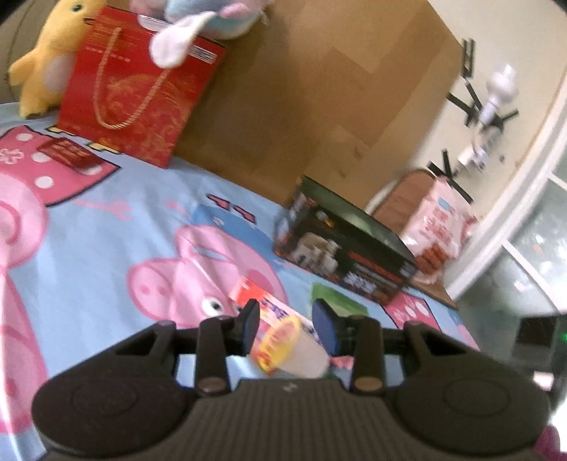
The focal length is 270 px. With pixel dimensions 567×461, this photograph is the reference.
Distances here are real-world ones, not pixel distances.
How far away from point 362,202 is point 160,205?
1.449 feet

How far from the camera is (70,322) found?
118 millimetres

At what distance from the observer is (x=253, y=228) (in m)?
0.352

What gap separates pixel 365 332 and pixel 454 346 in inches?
1.31

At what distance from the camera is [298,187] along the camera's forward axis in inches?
14.13

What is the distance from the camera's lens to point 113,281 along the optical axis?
0.164 meters

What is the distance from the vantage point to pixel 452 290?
71.7cm

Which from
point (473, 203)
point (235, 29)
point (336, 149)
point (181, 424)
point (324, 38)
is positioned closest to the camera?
point (181, 424)

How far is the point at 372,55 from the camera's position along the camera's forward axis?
0.374 m

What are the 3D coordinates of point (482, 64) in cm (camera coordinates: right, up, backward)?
(46.8, 43.7, -39.4)

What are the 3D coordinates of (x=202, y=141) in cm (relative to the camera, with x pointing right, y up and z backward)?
(-15.8, 18.6, -43.6)

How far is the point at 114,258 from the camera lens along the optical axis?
7.10 inches

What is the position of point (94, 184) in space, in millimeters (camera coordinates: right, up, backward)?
(-211, 64, -223)

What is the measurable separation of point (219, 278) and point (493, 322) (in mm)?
752

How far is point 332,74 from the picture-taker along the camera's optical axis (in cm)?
39.6

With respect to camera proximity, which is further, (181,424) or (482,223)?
(482,223)

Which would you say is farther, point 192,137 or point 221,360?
point 192,137

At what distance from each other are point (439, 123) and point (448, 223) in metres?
0.230

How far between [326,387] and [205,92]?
0.469 metres

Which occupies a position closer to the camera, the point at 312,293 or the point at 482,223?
the point at 312,293

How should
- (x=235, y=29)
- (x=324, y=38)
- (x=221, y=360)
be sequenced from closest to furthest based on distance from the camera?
1. (x=221, y=360)
2. (x=235, y=29)
3. (x=324, y=38)

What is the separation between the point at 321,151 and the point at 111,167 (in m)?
0.372

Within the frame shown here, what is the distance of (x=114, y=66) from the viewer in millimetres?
230
